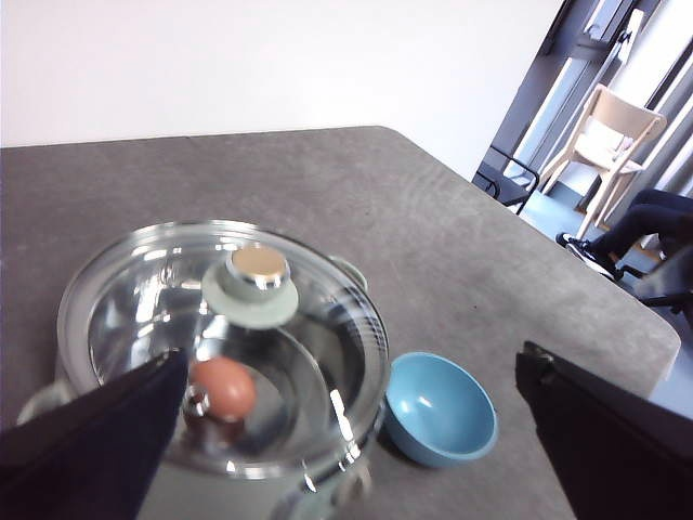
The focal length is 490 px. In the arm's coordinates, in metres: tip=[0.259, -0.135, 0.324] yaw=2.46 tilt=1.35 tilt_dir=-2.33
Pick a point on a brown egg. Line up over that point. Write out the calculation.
Brown egg: at (224, 378)
Spot straight below the gripper: below the image
Offset right in the image ≈ -0.042 m
Offset up in the image ≈ 0.180 m
Image right, in the arm's axes = (cos(yaw), sin(yaw)) = (cos(2.46), sin(2.46)) = (-0.777, 0.630)
Image up, in the arm's axes = (-sin(yaw), cos(yaw)) = (-0.630, -0.777)
Move = offset right · image right + offset up · image up = -0.042 · (-0.777, 0.630) + 0.180 · (-0.630, -0.777) = (-0.081, -0.166) m
New position = tip + move = (0.259, -0.135) + (-0.081, -0.166) = (0.178, -0.301) m
Distance to move = √((-0.081)² + (-0.166)²) = 0.185 m
Lined up to begin with (within 0.02 m)? 0.185 ≥ 0.02, so no
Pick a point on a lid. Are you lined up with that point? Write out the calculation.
Lid: at (236, 291)
Spot straight below the gripper: below the image
Offset right in the image ≈ -0.046 m
Offset up in the image ≈ 0.177 m
Image right, in the arm's axes = (cos(yaw), sin(yaw)) = (cos(2.46), sin(2.46)) = (-0.777, 0.630)
Image up, in the arm's axes = (-sin(yaw), cos(yaw)) = (-0.630, -0.777)
Move = offset right · image right + offset up · image up = -0.046 · (-0.777, 0.630) + 0.177 · (-0.630, -0.777) = (-0.076, -0.167) m
New position = tip + move = (0.259, -0.135) + (-0.076, -0.167) = (0.183, -0.302) m
Distance to move = √((-0.076)² + (-0.167)²) = 0.183 m
Lined up (within 0.02 m)? 0.183 ≥ 0.02, so no
